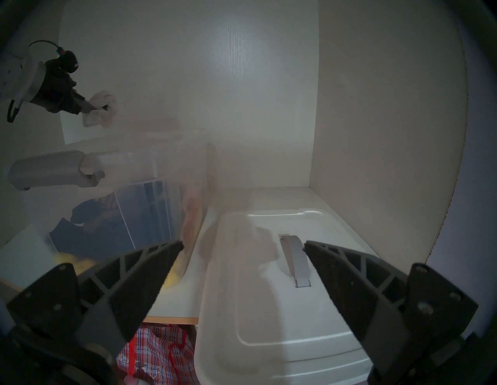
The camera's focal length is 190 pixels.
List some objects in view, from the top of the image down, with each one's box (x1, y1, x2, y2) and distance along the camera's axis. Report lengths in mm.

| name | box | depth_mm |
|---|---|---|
| white plastic lid | [195, 210, 371, 385] | 224 |
| yellow object | [162, 251, 186, 288] | 296 |

